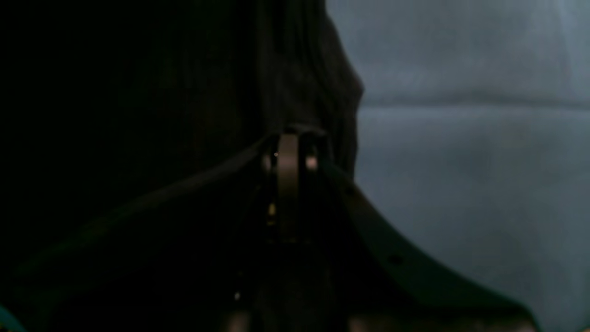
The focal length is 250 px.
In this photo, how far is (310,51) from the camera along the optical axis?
16.6 cm

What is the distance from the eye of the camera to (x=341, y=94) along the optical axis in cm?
16.8

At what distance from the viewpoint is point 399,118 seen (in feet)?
0.596

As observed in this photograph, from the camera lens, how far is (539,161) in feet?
0.594

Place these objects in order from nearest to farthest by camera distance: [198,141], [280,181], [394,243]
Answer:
[394,243] → [280,181] → [198,141]

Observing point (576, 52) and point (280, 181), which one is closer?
point (280, 181)

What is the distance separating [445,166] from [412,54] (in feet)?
0.277

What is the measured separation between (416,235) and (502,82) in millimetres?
129

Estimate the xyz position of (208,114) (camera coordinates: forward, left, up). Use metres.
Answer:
(0.167, 0.058, 0.034)

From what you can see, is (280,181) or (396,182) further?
(396,182)

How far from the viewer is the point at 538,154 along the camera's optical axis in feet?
0.595

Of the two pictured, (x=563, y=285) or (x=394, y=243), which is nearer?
(x=394, y=243)

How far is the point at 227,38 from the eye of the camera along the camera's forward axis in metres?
0.167

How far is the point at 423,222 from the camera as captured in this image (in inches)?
6.96

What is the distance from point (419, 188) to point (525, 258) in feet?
0.302

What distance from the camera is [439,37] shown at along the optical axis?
0.607ft

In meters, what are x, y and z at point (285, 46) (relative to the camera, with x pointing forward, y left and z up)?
(0.165, 0.008, 0.078)

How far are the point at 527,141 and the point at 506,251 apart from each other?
0.081 m

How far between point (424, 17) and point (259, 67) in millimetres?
130

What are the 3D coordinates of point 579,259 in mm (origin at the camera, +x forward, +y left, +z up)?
(180, -206, -68)

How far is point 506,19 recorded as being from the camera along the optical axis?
0.187m

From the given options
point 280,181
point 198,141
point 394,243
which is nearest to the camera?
point 394,243

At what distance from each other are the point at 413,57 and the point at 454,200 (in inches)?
4.23
